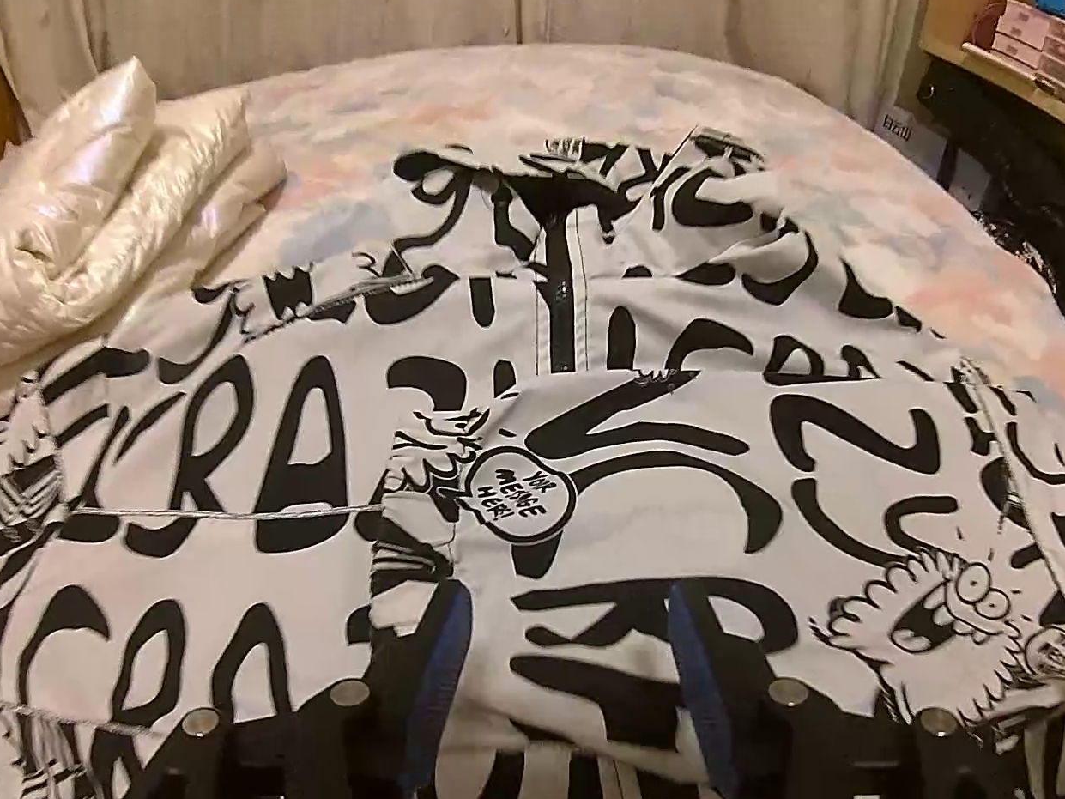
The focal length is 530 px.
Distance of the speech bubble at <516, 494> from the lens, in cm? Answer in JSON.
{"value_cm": 22.6}
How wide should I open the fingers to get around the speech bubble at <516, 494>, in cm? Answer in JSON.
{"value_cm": 4.9}
